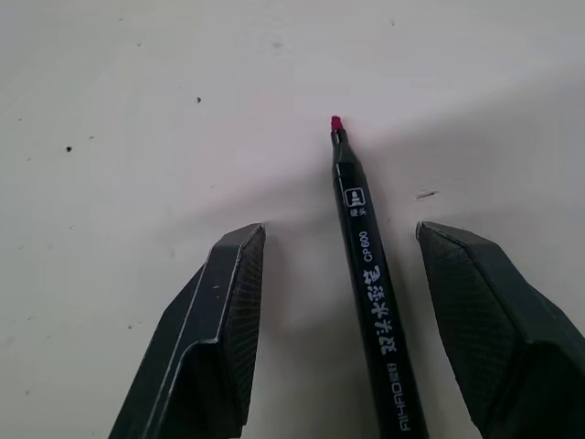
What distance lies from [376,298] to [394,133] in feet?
0.180

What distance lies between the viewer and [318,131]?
0.118 m

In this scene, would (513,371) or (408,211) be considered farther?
(408,211)

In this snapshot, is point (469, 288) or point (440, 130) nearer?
point (469, 288)

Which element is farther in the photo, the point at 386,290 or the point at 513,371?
the point at 386,290

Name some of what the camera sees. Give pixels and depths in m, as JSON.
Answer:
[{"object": "marker", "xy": [370, 284], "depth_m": 0.093}]

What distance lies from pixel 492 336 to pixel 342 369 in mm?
44

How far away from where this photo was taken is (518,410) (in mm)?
62

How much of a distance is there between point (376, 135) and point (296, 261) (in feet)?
0.158

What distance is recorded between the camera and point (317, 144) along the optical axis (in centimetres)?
11.7

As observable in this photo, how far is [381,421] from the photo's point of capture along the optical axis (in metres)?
0.086

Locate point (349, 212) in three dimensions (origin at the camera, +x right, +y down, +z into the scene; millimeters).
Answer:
(17, -2, 100)

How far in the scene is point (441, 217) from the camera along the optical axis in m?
0.108

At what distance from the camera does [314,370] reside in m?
0.097

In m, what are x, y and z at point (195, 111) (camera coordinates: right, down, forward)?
(-0.032, -0.037, 0.123)

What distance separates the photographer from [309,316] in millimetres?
102

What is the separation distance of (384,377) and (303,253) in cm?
3.9

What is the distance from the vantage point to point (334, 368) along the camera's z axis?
9.8cm
